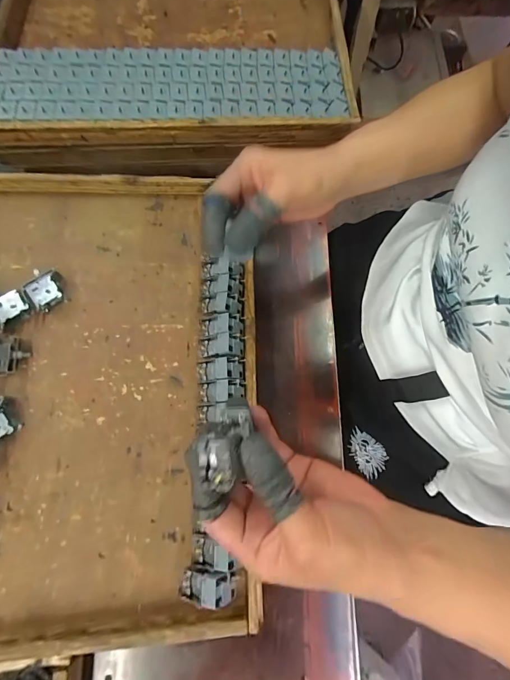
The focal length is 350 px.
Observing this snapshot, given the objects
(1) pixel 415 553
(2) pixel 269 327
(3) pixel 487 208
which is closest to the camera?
(3) pixel 487 208

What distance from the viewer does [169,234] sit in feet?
1.551

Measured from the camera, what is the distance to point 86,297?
1.483 ft

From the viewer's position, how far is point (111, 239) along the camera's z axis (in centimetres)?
46.6

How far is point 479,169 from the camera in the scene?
8.39 inches

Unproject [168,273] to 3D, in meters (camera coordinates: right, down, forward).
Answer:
(-0.113, -0.092, 0.463)

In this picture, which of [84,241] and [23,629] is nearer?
[23,629]

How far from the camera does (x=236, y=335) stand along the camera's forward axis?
1.312 feet

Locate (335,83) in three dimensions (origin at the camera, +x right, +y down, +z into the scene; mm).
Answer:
(112, -358, 427)

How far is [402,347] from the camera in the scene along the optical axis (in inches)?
13.35

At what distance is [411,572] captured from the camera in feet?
0.770

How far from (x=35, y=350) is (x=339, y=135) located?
1.536 feet

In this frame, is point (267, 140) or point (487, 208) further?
point (267, 140)

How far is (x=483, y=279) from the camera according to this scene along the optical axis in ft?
0.704

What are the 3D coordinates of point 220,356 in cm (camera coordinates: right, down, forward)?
(-3.7, 1.3, 40.1)

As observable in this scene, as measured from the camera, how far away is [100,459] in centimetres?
41.7

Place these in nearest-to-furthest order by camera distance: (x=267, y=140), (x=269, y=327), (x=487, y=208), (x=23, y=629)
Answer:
1. (x=487, y=208)
2. (x=23, y=629)
3. (x=267, y=140)
4. (x=269, y=327)

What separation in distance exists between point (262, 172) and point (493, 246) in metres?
0.176

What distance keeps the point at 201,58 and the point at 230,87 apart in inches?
2.63

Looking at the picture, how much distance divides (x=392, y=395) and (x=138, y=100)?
0.466 meters

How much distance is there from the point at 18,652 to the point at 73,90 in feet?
1.896

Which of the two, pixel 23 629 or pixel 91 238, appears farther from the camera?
pixel 91 238

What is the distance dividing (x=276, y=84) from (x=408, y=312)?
356mm
